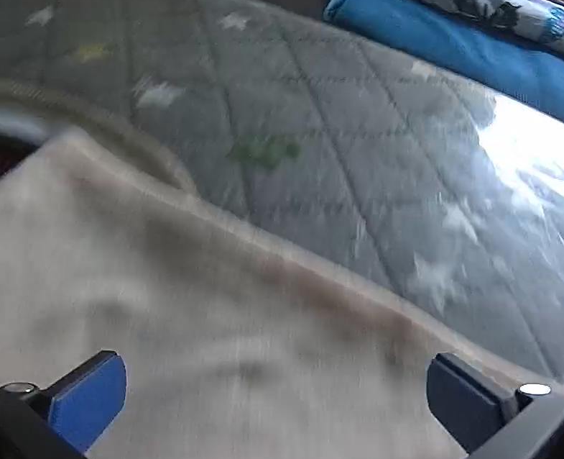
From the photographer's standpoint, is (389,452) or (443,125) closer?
(389,452)

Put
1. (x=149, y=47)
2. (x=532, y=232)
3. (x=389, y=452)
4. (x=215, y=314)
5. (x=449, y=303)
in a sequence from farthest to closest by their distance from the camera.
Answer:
1. (x=149, y=47)
2. (x=532, y=232)
3. (x=449, y=303)
4. (x=215, y=314)
5. (x=389, y=452)

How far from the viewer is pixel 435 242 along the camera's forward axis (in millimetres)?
223

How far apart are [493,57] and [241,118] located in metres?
1.025

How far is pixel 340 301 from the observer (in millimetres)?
197

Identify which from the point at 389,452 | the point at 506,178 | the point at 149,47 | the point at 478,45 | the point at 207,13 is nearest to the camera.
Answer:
the point at 389,452

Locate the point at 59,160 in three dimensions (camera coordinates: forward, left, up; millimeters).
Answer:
(234, 104, 32)

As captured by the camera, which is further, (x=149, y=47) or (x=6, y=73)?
(x=149, y=47)

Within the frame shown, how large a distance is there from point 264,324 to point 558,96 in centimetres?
112.0

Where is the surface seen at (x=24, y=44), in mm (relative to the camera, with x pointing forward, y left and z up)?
(310, 170, 123)

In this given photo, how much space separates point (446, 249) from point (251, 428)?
0.384 feet

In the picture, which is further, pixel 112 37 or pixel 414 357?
pixel 112 37

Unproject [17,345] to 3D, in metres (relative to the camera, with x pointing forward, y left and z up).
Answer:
(0.163, 0.090, -0.039)

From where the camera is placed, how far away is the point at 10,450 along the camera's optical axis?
0.228 ft

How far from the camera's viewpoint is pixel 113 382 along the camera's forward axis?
113mm

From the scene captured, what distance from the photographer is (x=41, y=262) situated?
0.188 metres

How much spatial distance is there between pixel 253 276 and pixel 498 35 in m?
1.242

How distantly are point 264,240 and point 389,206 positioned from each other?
62 mm

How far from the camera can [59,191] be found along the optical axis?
0.214 m

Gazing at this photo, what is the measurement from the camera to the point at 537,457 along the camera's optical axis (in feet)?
0.230

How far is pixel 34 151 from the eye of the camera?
239 mm

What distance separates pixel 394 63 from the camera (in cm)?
33.7

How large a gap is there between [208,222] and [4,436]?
14.9 centimetres
